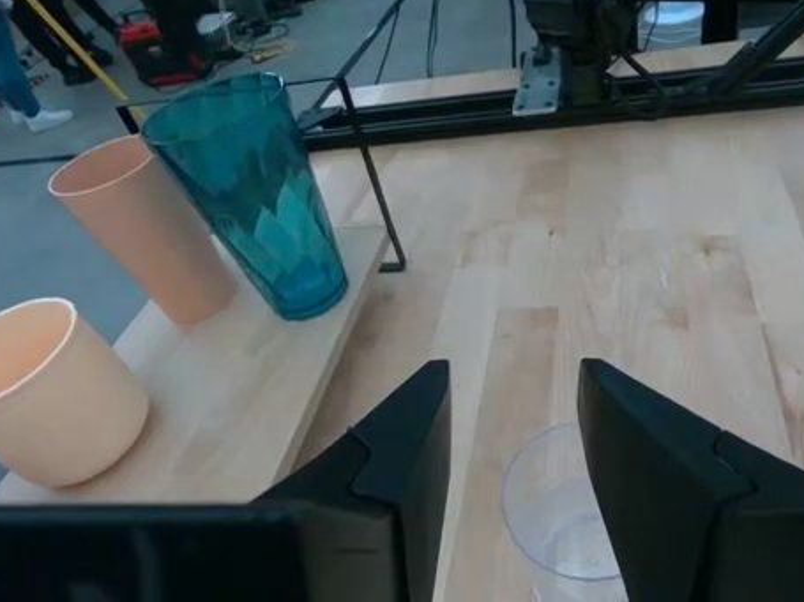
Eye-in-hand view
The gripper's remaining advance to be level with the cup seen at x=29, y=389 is 16 centimetres.
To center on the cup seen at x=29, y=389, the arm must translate left.
